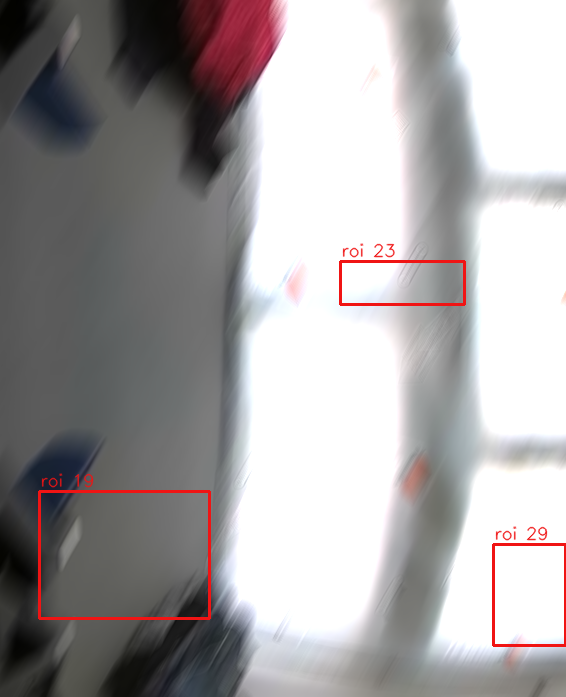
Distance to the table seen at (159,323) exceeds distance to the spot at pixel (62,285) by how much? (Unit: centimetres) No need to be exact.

Approximately 23 centimeters.

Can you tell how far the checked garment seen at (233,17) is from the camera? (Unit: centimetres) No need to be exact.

Approximately 65 centimeters.

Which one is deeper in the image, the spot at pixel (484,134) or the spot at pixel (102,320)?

The spot at pixel (484,134).

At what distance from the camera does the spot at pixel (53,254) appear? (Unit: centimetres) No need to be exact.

Approximately 53 centimeters.

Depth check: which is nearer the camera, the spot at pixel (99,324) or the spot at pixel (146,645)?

The spot at pixel (99,324).

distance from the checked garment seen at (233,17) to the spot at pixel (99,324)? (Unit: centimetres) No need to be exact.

Approximately 57 centimeters.

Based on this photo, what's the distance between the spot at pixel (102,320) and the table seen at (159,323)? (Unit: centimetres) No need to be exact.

Approximately 15 centimeters.

